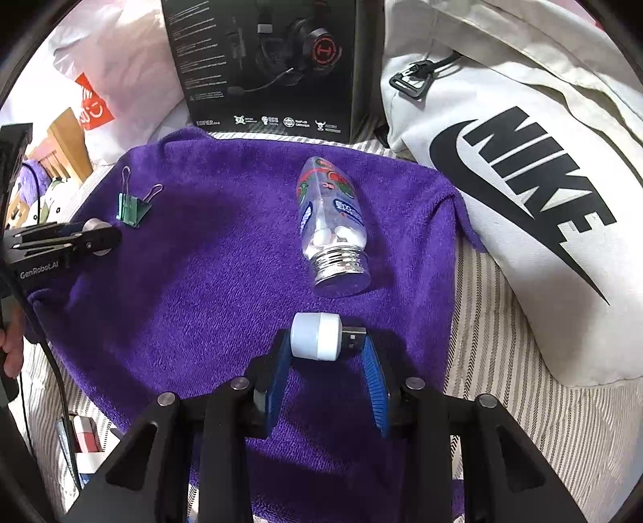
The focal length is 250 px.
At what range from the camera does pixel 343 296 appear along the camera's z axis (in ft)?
0.442

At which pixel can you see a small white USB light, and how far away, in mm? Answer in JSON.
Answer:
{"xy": [318, 336], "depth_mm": 107}

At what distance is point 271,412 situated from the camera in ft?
0.217

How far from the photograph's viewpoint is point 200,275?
0.147 metres

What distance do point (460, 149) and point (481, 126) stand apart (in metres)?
0.022

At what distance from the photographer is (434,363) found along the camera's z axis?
91mm

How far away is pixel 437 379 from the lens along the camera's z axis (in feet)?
0.286

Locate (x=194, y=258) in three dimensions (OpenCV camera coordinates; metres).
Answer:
(-0.091, -0.011, 0.153)

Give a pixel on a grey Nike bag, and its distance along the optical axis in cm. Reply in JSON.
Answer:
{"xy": [523, 181], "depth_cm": 9.2}

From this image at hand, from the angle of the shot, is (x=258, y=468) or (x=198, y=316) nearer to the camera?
(x=258, y=468)

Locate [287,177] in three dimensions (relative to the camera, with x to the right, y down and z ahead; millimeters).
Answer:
(-29, -71, 172)

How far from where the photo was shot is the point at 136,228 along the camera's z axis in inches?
6.68

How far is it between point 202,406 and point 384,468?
0.089 metres

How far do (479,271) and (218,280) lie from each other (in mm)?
176

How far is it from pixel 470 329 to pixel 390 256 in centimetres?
6.9

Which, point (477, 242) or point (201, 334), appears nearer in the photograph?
point (201, 334)

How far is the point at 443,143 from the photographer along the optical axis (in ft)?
0.432

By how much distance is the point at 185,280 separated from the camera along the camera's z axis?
0.475 feet

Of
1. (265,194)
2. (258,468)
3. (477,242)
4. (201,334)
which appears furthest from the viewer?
(265,194)
